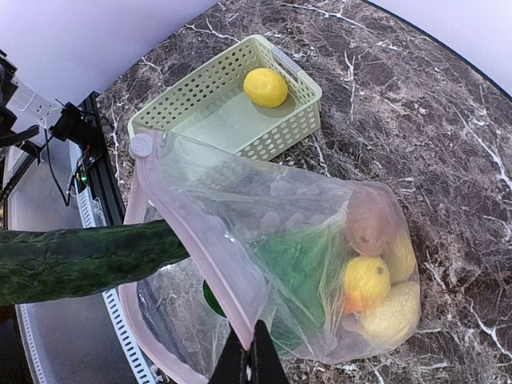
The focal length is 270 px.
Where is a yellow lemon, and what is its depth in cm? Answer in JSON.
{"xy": [266, 87], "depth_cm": 43.0}
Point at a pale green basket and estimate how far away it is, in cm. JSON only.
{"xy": [206, 107], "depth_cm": 52.2}
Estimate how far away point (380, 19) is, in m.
0.47
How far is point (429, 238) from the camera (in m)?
0.31
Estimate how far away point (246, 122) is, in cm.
47.5
